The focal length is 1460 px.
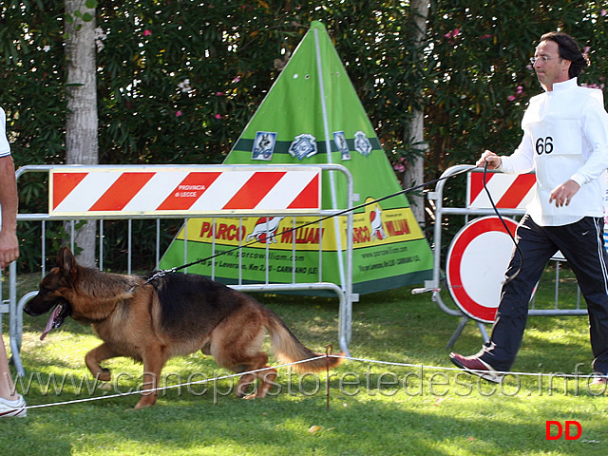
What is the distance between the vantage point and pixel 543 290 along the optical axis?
55.3 ft

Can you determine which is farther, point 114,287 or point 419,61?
point 419,61

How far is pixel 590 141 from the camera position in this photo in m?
9.15

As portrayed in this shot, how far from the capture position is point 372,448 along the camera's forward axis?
7.50 meters

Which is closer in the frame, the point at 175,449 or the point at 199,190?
the point at 175,449

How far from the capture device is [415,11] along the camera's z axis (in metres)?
17.7

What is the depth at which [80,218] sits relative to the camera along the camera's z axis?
10.7 metres

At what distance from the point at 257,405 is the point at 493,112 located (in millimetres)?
10298

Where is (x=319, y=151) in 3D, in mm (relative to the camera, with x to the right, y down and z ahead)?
(155, -756, 14434)

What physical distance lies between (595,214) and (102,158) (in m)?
10.0

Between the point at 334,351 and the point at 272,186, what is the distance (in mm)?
1566

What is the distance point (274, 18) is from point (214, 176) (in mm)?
6433

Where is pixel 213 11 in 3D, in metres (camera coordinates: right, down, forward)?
(-1.03, -2.45, 16.54)

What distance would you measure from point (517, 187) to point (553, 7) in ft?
22.0

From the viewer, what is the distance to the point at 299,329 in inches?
526

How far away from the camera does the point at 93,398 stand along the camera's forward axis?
9.16 metres

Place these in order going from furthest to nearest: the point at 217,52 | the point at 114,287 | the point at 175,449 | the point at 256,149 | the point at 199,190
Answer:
the point at 217,52 → the point at 256,149 → the point at 199,190 → the point at 114,287 → the point at 175,449

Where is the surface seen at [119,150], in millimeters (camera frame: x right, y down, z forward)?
(-2306, -966, 18220)

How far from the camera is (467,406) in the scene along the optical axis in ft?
29.0

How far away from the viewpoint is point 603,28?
18235 millimetres

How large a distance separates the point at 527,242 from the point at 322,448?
283cm

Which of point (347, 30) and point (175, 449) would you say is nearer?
point (175, 449)

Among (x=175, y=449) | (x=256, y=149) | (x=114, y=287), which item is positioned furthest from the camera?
(x=256, y=149)
